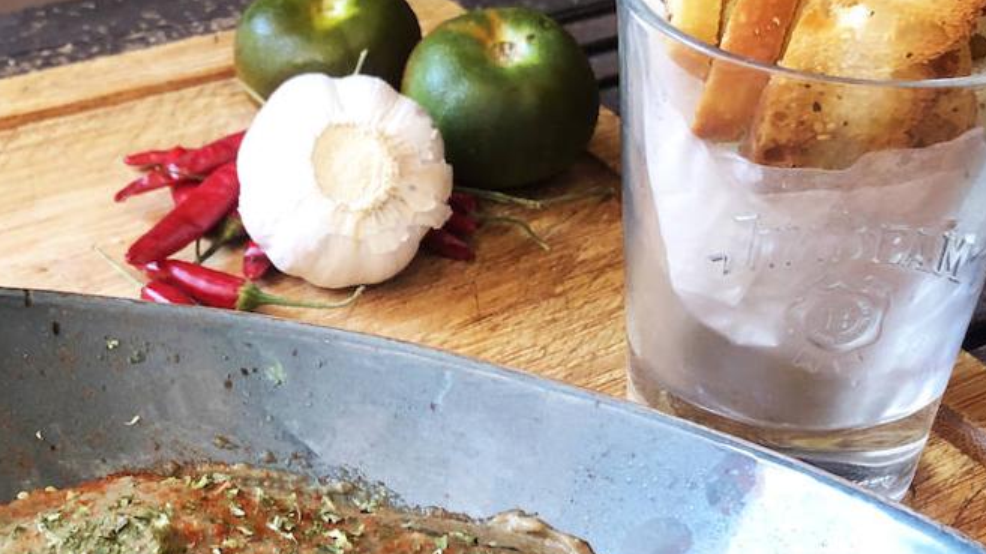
The span of the green lime located at x=506, y=93 from edge to edge is 0.04 m.
Taking its longest dimension, the dried red chili pepper located at x=228, y=287 measures about 0.05 m.
The distance of the green lime located at x=506, y=93 from the dried red chili pepper located at x=228, y=287 is about 0.08 m.
